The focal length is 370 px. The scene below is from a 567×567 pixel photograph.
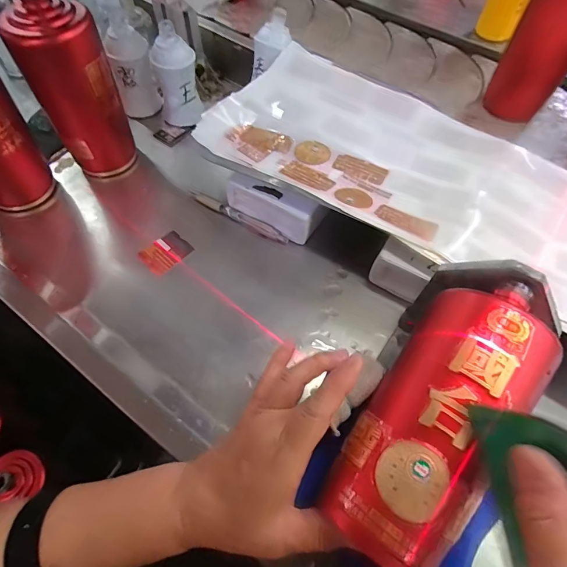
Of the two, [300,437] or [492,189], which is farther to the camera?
[492,189]

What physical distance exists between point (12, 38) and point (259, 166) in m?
0.248

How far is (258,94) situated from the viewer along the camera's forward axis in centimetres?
46.5

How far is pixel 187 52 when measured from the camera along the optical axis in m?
0.464

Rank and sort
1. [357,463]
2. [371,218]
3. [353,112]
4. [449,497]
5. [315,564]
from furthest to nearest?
1. [353,112]
2. [371,218]
3. [315,564]
4. [357,463]
5. [449,497]

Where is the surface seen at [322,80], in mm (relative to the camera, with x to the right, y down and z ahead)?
(49, -260, 477)

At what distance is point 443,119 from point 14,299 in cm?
56.4

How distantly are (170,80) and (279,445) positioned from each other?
45.4cm

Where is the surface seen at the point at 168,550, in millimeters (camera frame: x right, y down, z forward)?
(-75, 174, 244)

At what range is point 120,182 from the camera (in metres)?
0.482

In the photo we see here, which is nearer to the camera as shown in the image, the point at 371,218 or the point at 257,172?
the point at 371,218

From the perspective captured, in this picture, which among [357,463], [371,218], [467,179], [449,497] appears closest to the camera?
[449,497]

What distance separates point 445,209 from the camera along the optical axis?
38.0 centimetres

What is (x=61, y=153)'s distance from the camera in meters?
0.488

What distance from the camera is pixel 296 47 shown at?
496 mm

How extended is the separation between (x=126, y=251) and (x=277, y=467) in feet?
1.235

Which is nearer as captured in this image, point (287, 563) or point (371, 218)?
point (287, 563)

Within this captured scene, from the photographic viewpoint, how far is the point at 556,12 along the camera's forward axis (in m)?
0.409

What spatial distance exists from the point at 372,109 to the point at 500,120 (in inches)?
7.81

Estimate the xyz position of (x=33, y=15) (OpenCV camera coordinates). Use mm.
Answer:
(-224, -241, 335)

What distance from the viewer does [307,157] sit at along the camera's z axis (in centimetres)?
42.6

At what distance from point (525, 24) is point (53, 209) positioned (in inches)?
23.67

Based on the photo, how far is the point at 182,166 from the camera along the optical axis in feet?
1.717
